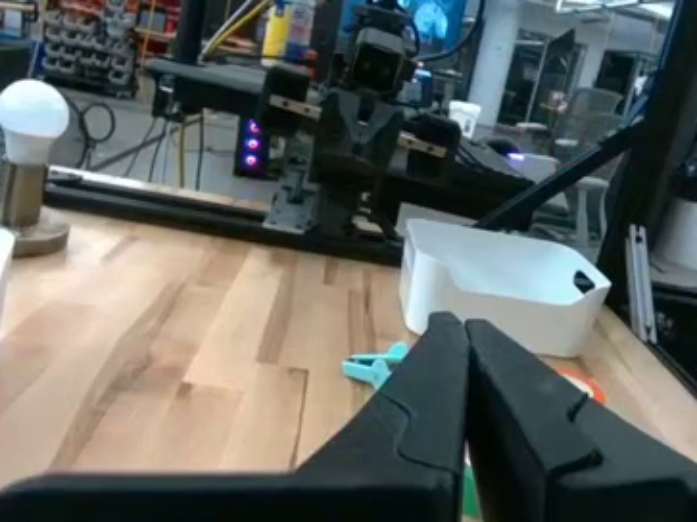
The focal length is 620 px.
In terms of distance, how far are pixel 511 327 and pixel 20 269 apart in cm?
45.2

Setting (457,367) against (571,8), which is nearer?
(457,367)

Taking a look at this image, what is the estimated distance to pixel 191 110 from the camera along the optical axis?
1155 mm

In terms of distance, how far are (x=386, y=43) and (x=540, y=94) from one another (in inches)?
168.82

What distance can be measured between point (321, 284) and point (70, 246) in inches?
9.92

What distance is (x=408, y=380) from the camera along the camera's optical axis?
80mm

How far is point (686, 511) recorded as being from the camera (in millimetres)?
36

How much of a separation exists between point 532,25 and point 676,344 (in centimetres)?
413.6

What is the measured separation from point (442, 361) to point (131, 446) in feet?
1.14

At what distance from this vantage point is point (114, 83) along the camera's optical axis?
441.9 cm

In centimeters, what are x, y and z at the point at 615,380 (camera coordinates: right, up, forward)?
(25.8, -11.6, 58.2)

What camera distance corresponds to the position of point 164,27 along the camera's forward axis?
4357 mm

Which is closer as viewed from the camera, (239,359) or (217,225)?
(239,359)

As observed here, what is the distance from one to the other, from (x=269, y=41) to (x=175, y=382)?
112.7cm

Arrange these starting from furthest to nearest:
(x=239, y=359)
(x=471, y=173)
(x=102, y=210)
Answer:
(x=471, y=173) → (x=102, y=210) → (x=239, y=359)

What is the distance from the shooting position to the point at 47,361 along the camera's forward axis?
1.489 ft

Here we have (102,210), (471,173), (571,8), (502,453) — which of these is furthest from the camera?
(571,8)

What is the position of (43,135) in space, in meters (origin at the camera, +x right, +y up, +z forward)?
(-0.279, 0.116, 0.593)

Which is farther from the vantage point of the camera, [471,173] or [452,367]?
[471,173]

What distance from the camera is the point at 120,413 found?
417 millimetres

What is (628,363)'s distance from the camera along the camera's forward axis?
619mm

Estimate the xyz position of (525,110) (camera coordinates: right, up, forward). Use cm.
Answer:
(133.9, 114.1, 456.2)

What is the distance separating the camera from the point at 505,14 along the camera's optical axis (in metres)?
4.44
